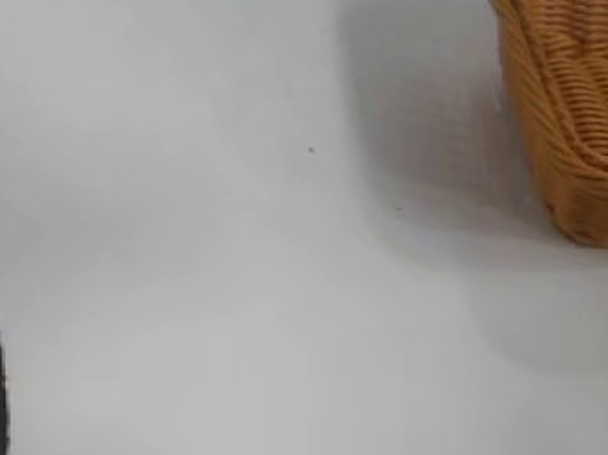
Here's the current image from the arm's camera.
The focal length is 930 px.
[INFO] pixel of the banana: Not in this picture.
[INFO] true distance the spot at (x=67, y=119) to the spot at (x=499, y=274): 23.6 cm.
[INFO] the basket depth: 41.9 cm.
